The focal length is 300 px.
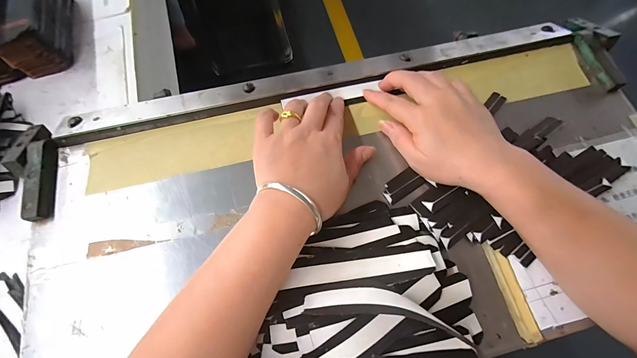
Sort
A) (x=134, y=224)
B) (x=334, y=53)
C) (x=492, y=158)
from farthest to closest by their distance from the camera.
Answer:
1. (x=334, y=53)
2. (x=134, y=224)
3. (x=492, y=158)

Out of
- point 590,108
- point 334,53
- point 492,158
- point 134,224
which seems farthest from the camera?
point 334,53

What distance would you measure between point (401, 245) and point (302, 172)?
108 millimetres

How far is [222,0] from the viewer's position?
38.42 inches

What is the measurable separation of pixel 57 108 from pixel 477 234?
59.2cm

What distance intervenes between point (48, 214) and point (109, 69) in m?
0.30

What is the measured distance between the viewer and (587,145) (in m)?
0.31

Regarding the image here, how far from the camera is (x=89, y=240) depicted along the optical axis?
27.8 centimetres

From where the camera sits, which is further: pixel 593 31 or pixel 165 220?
pixel 593 31

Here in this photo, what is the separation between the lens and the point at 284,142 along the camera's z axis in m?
0.26

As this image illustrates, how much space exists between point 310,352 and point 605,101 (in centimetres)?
41.4

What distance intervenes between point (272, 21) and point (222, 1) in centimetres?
24.0

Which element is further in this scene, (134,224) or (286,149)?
(134,224)

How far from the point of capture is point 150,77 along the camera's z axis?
0.52 metres

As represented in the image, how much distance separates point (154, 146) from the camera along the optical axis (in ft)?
1.03

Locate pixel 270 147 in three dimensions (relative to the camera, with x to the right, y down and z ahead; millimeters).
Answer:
(-41, -27, 256)

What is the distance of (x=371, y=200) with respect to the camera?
0.29m

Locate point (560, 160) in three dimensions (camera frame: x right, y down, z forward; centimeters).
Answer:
(24.7, -1.9, 30.8)

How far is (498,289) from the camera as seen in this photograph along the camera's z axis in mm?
268

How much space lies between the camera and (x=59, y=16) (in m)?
0.48

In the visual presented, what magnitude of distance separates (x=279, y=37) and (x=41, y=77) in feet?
3.04

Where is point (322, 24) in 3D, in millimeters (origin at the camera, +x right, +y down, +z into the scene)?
(19, -822, 1598)

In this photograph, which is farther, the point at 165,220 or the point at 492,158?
the point at 165,220
